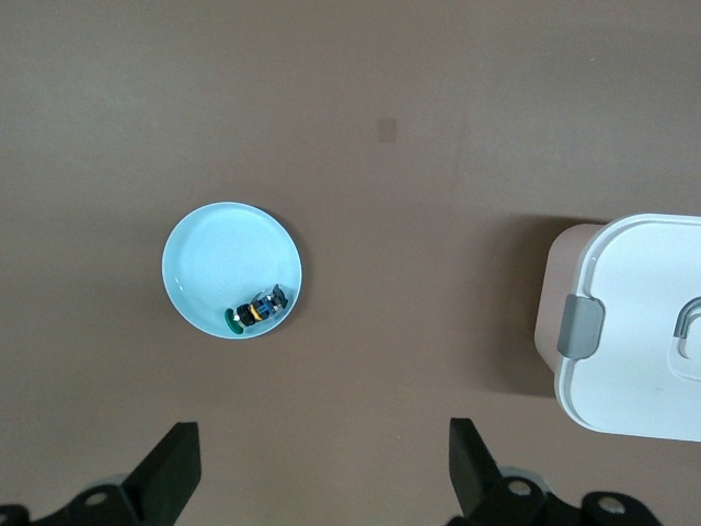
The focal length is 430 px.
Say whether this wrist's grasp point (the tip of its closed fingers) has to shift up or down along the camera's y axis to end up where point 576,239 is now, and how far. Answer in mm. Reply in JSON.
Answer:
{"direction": "up", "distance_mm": 94}

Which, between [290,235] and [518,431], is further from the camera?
[518,431]

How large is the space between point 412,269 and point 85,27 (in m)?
0.508

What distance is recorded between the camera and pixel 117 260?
576 mm

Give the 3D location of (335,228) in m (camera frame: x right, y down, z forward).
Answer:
(-0.024, -0.052, 0.563)

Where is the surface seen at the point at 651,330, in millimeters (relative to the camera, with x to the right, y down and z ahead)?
(300, 63, 425)

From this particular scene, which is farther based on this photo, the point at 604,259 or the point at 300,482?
the point at 300,482

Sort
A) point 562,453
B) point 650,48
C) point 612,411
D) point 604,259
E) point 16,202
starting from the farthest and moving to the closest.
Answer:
point 562,453 > point 16,202 > point 650,48 > point 612,411 > point 604,259

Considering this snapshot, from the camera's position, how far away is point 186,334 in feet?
1.955

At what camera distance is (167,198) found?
0.559 m

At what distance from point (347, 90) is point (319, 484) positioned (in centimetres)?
56.3

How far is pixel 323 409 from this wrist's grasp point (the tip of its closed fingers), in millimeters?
474

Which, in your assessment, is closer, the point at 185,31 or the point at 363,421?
the point at 185,31

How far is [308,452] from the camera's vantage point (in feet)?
2.065

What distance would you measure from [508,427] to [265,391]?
1.173 ft

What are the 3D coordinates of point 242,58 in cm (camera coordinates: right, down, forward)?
(-13.8, -25.9, 52.3)

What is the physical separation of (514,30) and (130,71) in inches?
18.77

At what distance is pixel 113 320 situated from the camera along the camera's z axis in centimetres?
59.4

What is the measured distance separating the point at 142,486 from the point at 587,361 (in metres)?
0.437

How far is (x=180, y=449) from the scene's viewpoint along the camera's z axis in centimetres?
13.3

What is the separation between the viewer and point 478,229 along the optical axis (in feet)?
1.836

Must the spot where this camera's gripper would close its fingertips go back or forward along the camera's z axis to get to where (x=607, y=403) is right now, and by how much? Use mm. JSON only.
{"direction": "forward", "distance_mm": 278}

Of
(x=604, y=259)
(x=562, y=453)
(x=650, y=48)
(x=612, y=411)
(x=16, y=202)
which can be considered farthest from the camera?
(x=562, y=453)

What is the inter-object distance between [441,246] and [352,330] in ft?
0.552

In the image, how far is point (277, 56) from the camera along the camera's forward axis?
522mm

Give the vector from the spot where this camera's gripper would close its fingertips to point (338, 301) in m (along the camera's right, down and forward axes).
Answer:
(-0.010, -0.016, 0.418)

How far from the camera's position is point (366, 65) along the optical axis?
522 mm
